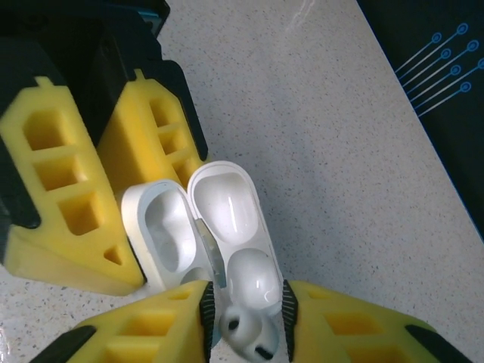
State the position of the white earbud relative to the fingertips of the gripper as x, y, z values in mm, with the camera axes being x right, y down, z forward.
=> [0, 8, -7]
